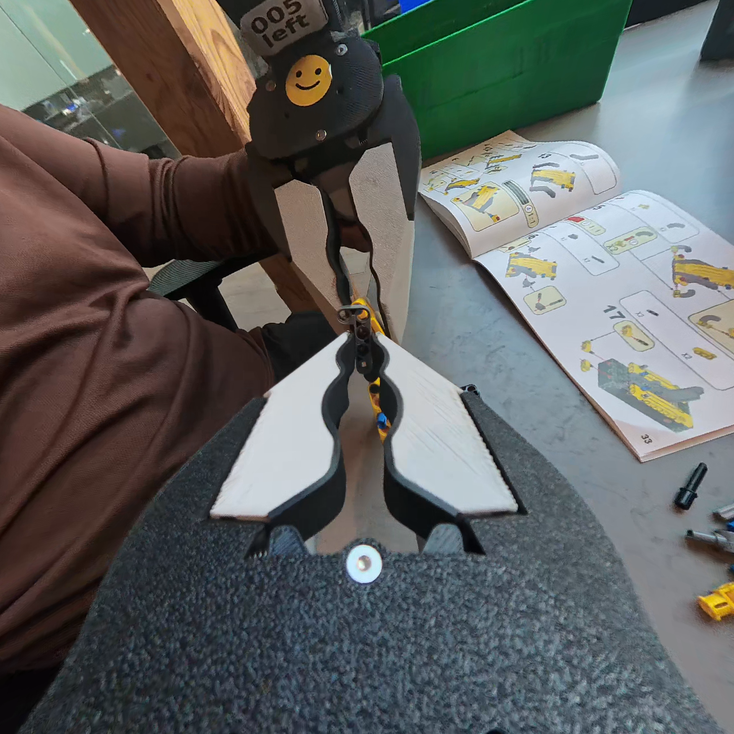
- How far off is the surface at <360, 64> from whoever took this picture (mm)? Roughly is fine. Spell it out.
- one hundred fifty millimetres
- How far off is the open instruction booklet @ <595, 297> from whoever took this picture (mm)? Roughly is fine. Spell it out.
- one hundred ninety-nine millimetres
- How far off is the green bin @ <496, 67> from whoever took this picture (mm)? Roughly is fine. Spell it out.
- three hundred nine millimetres
